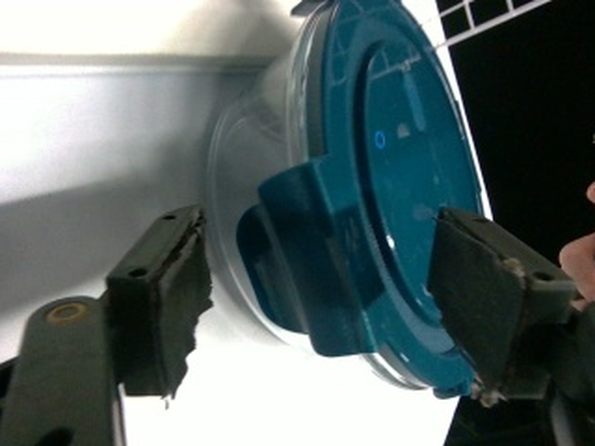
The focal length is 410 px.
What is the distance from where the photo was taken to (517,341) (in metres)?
0.072

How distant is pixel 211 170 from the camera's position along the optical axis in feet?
0.522

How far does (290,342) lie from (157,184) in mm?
91

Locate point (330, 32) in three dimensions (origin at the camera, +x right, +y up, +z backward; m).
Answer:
(0.009, 0.054, -0.114)

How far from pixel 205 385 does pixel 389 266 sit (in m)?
0.082

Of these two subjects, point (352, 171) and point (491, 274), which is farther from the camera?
point (352, 171)

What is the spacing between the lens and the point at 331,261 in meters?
0.086

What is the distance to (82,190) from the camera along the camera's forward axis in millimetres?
119

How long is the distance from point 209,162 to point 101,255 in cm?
5.8

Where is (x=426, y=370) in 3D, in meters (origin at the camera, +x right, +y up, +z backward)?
(0.038, -0.044, -0.121)

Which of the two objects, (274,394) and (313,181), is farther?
(274,394)

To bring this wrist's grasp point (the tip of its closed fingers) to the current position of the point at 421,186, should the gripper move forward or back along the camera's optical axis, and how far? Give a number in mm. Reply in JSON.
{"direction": "forward", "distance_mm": 31}

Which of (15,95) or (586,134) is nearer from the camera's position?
(15,95)

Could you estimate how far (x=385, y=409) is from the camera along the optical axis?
0.238 m

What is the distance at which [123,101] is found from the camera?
135 millimetres

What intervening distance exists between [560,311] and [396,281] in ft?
0.120

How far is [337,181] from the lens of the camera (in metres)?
0.085

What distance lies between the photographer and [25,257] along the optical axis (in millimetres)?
104

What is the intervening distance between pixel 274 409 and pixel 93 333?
0.125m

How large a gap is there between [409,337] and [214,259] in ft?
0.248

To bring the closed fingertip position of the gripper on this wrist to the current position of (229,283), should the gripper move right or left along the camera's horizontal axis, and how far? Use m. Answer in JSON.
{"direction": "left", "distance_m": 0.032}

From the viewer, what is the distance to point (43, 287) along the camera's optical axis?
0.348 feet

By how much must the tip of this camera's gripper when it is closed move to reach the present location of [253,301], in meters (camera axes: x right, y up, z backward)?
(-0.023, -0.024, -0.049)

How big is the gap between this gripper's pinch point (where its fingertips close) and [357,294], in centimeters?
2.1

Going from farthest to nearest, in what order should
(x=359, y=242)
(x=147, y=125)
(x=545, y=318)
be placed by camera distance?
(x=147, y=125) > (x=359, y=242) > (x=545, y=318)

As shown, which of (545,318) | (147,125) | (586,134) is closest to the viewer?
(545,318)

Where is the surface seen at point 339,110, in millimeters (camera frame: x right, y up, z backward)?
(11, 30, -108)
